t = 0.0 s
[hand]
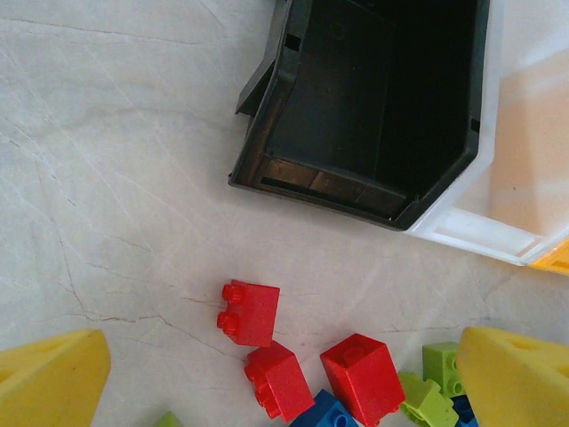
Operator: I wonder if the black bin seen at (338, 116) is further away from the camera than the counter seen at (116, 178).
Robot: yes
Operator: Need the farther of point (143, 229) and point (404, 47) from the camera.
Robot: Farther: point (404, 47)
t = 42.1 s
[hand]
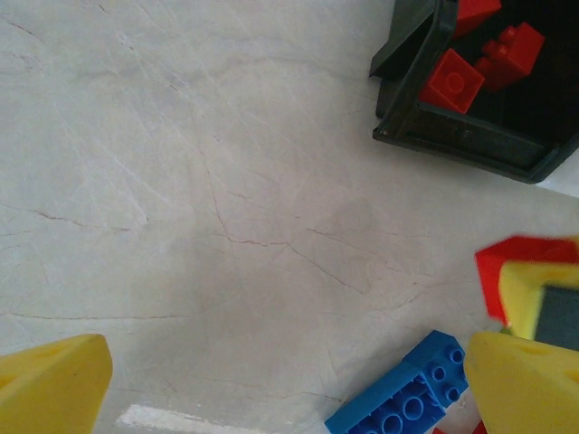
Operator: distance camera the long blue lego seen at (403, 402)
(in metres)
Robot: About 0.203 m from the camera.
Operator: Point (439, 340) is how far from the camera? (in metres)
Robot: It's about 0.224 m away.
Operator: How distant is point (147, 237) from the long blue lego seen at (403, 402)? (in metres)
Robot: They're about 0.175 m apart.
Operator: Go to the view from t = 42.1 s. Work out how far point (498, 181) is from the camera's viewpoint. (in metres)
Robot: It's roughly 0.259 m from the lens.
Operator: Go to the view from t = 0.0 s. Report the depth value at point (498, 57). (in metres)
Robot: Depth: 0.210 m.
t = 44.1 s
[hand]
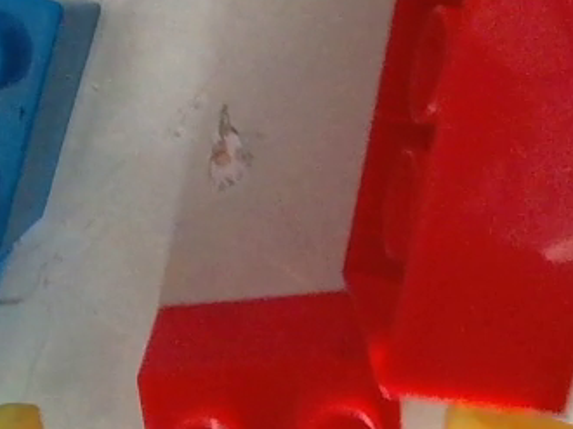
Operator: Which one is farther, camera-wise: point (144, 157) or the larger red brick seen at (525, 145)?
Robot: Point (144, 157), by depth.
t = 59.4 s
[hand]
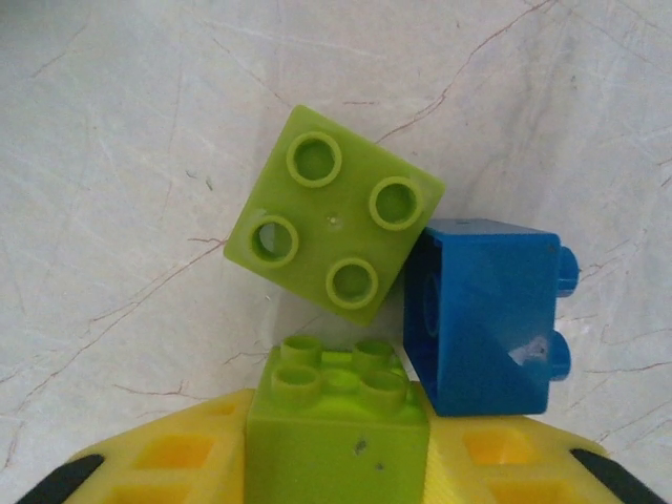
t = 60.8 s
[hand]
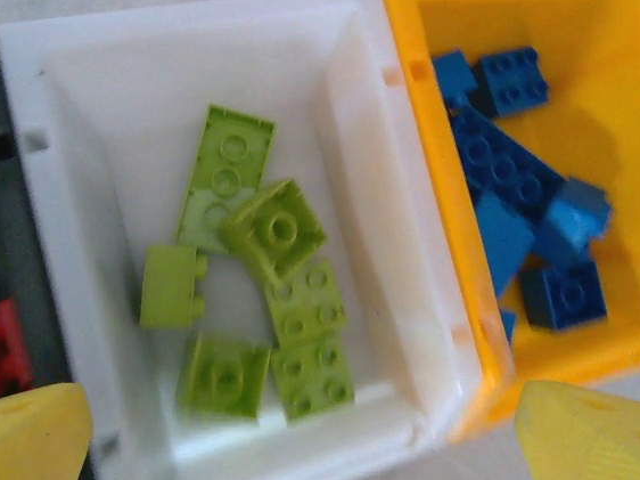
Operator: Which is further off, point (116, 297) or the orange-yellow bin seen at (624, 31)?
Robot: The orange-yellow bin seen at (624, 31), by depth.
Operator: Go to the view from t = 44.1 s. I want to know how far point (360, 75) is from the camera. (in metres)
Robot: Depth: 0.091 m.
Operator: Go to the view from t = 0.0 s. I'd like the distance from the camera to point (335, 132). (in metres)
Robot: Approximately 0.246 m.
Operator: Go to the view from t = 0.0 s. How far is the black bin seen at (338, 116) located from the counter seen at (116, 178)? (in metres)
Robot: 0.152 m
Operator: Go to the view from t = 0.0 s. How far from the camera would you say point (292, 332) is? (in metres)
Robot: Around 0.222 m.
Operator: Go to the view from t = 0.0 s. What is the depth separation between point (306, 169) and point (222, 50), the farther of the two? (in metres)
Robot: Around 0.038 m deeper.
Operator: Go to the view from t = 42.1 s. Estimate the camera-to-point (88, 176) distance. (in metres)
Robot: I'd estimate 0.196 m.
